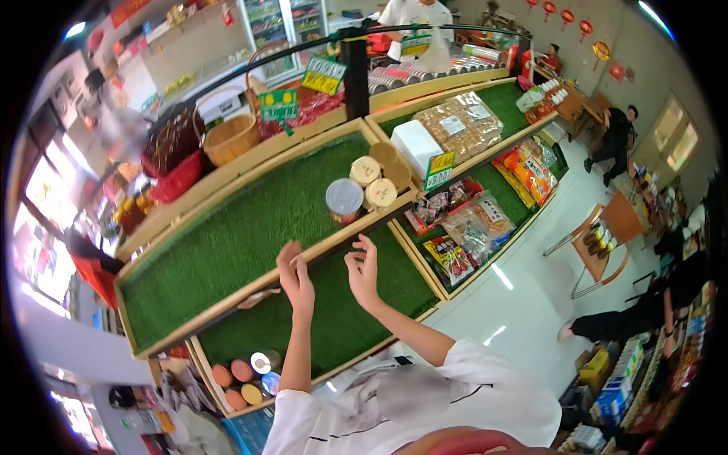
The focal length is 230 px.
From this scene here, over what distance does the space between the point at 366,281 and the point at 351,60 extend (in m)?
0.606

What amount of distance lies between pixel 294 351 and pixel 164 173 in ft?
2.186

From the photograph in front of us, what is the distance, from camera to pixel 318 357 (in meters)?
0.836

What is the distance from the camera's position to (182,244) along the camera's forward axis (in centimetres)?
57.5

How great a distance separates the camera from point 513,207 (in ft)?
3.727

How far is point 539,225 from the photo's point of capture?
1732 mm

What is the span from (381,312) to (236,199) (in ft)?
1.790

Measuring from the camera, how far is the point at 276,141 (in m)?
0.711

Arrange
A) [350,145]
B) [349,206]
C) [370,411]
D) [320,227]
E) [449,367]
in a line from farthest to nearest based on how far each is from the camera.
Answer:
[350,145] → [320,227] → [349,206] → [449,367] → [370,411]

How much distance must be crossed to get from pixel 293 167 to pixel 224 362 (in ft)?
3.072

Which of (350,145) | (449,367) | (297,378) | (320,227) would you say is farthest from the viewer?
(350,145)

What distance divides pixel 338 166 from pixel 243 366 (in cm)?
83.4

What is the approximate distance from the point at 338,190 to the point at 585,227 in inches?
69.54

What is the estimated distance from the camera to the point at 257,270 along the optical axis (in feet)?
1.961

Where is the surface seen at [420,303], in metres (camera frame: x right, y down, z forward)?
(0.214, 0.315, 0.929)

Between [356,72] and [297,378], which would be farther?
[356,72]

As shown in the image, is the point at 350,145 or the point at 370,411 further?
the point at 350,145

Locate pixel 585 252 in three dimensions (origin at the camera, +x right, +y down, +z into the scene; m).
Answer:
(1.757, 0.197, 1.266)

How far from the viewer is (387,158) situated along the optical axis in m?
0.570

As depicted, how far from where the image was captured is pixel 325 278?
830mm

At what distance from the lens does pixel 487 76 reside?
0.910 meters

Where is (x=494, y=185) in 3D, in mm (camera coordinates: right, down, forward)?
(713, -247, 1171)
